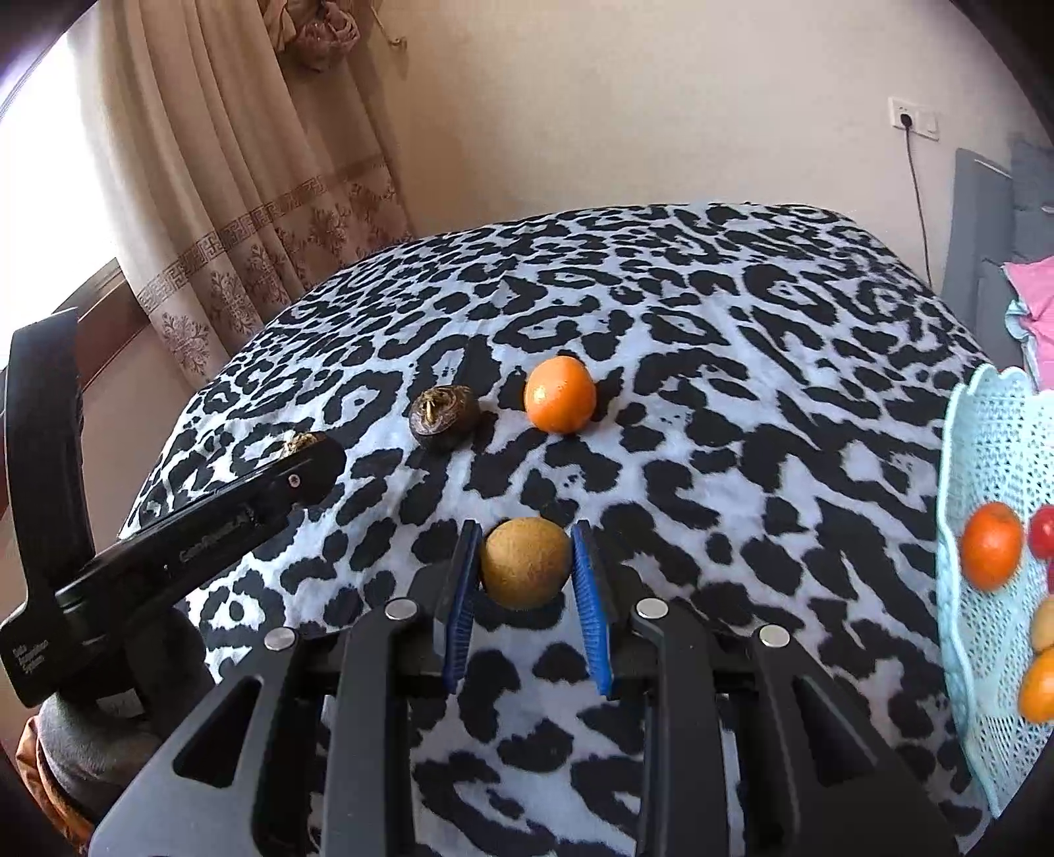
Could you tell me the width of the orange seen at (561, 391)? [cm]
3.6 cm

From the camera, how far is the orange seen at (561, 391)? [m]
0.196 m

